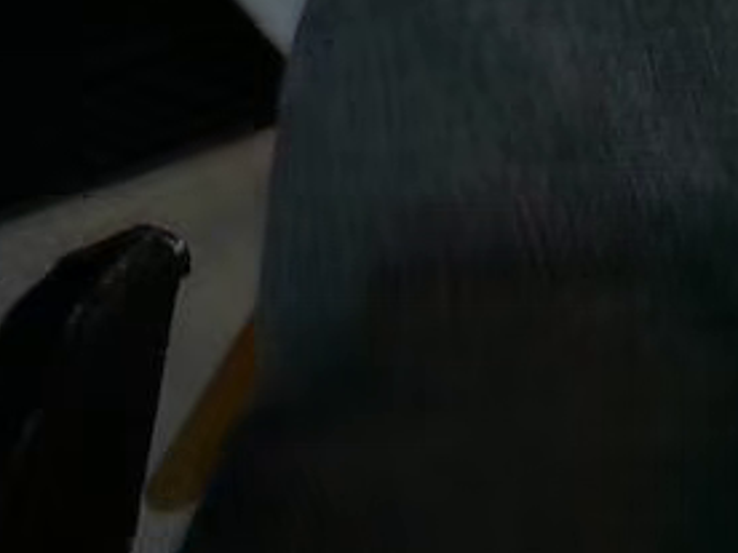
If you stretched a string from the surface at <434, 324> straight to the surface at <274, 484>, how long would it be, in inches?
1.0 inches
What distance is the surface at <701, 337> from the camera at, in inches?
4.5 inches
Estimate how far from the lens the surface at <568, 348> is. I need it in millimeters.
120 millimeters
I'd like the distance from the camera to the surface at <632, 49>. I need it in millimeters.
123 millimeters
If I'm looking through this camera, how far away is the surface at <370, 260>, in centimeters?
12.3 centimeters
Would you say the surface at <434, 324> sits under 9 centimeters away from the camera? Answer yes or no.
no
